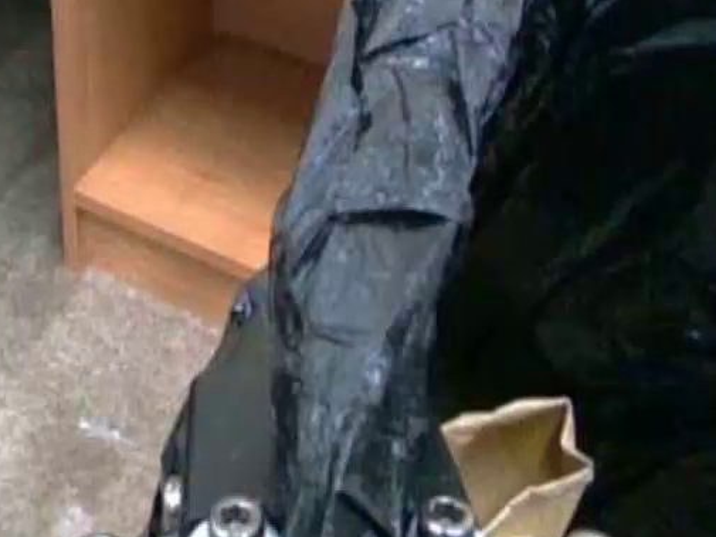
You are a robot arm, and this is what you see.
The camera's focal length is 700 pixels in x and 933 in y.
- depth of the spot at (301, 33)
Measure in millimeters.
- approx. 810 millimeters
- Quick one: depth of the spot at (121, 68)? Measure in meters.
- approx. 0.631 meters
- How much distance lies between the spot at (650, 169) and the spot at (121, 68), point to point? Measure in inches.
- approx. 20.8 inches
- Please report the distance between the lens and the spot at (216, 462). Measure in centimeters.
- approx. 10.5 centimeters
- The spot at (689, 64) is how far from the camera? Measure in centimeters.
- approx. 20.5 centimeters
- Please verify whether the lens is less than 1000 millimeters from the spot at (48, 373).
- yep
